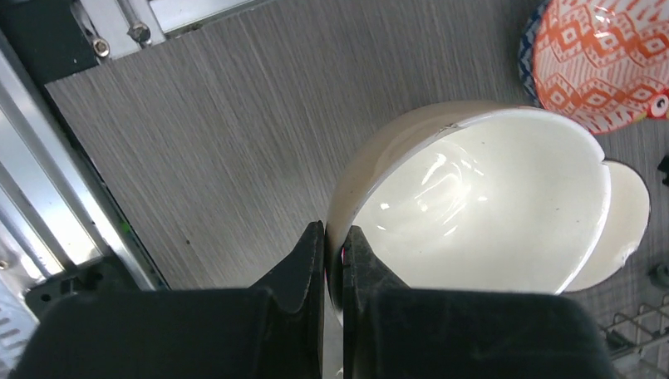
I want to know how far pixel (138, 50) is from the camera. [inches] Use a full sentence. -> Looking through the camera, pixel (138, 50) is about 9.6 in away.
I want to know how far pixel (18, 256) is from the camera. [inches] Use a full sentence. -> Looking through the camera, pixel (18, 256) is about 10.3 in away.
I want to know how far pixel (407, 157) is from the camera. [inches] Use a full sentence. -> Looking through the camera, pixel (407, 157) is about 4.5 in away.
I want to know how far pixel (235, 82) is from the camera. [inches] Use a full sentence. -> Looking through the camera, pixel (235, 82) is about 10.1 in away.
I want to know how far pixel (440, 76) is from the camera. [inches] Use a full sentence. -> Looking through the camera, pixel (440, 76) is about 11.1 in away.
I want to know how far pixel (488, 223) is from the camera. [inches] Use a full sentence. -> Looking through the camera, pixel (488, 223) is about 7.0 in away.
